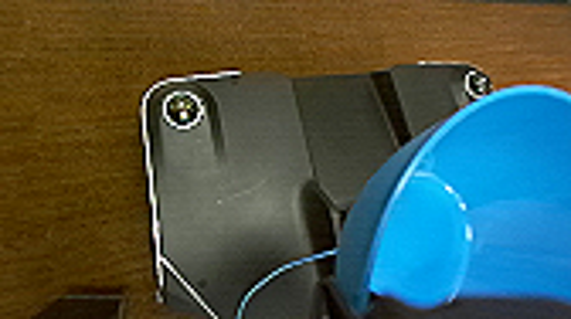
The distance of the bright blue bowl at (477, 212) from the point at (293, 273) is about 265 millimetres.
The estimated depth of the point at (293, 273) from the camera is 404 millimetres.
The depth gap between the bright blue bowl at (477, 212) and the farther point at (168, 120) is 232 millimetres.
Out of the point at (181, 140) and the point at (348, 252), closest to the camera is the point at (348, 252).
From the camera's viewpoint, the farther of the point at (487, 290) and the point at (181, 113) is the point at (181, 113).
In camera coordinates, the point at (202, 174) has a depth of 421 millimetres.
